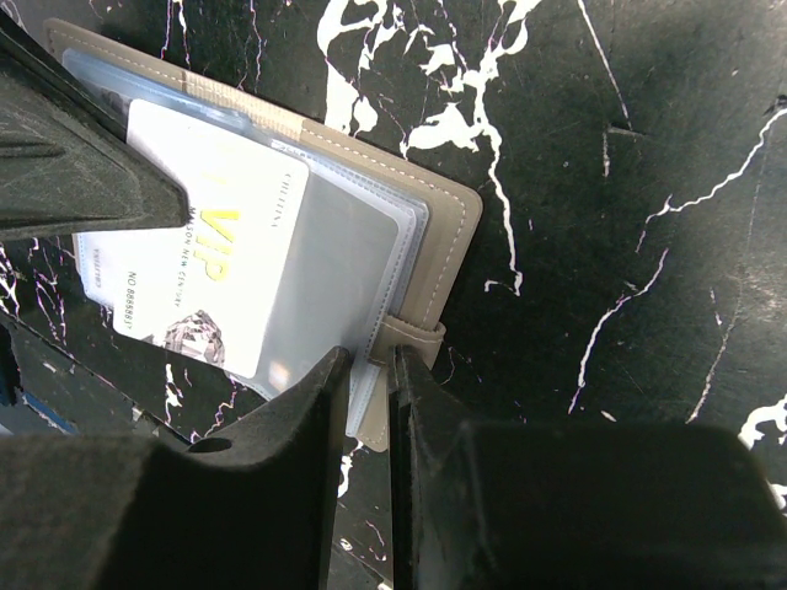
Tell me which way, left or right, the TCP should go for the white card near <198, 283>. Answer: It's left for the white card near <198, 283>.
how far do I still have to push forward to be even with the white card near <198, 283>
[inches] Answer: 1.3 inches in the pointing direction.
